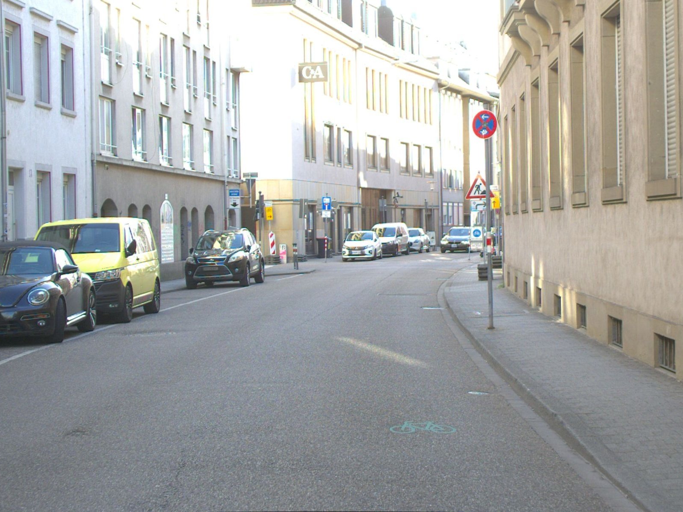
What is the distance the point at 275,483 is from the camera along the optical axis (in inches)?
350

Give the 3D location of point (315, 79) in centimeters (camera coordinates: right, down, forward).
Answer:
(-128, -867, 7206)

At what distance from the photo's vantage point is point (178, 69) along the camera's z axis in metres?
46.7

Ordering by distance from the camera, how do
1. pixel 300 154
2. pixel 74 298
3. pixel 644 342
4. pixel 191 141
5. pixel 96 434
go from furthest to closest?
1. pixel 300 154
2. pixel 191 141
3. pixel 74 298
4. pixel 644 342
5. pixel 96 434

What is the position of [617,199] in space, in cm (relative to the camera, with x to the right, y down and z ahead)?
(325, -66, 1732)

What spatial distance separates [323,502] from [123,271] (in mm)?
17485

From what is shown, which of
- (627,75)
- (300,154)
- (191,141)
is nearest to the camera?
(627,75)

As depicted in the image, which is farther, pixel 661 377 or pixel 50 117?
pixel 50 117

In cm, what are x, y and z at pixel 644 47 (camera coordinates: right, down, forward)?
(321, -220, 1554)

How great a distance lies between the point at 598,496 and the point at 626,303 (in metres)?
8.53

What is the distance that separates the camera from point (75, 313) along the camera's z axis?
20726mm

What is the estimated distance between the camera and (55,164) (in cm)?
3345

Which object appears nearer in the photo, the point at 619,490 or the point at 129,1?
the point at 619,490

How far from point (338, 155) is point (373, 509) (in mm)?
69618

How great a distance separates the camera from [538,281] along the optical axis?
28.5 m

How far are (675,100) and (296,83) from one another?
187 ft

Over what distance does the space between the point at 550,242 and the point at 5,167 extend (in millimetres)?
11479

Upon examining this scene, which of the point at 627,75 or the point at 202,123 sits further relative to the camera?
the point at 202,123

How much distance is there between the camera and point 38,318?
20299mm

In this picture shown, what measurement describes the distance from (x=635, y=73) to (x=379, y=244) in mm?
56440

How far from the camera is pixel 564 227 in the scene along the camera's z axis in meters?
23.4

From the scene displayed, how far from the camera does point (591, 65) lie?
20.1 m

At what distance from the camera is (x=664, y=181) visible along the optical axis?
48.0ft
